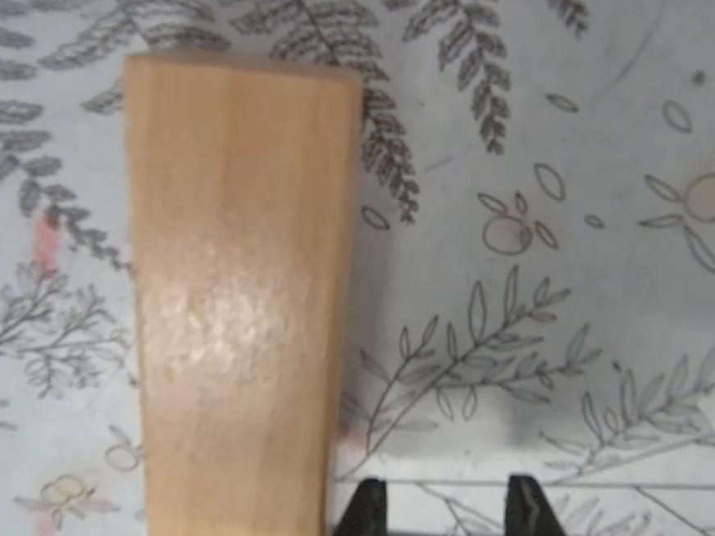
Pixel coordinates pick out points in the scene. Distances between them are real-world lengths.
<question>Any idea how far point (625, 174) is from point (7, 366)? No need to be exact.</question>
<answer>about 114mm</answer>
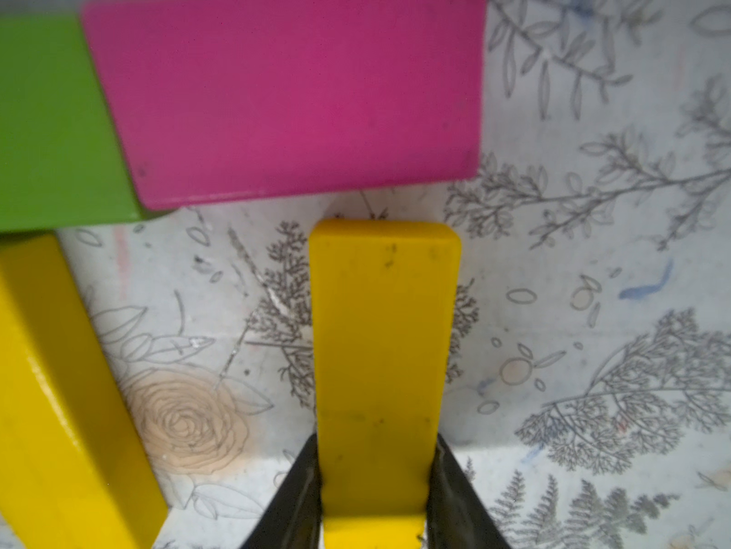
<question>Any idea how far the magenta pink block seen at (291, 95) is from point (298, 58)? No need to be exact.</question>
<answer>about 5mm</answer>
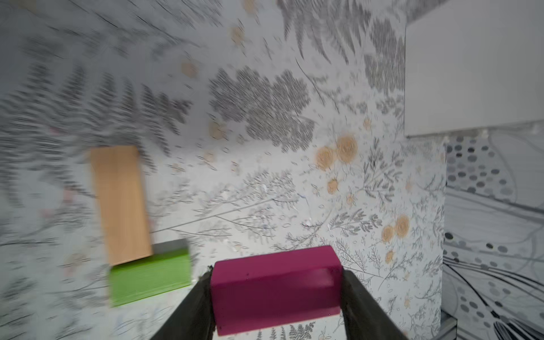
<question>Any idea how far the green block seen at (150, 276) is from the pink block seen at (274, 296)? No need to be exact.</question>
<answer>about 141mm</answer>
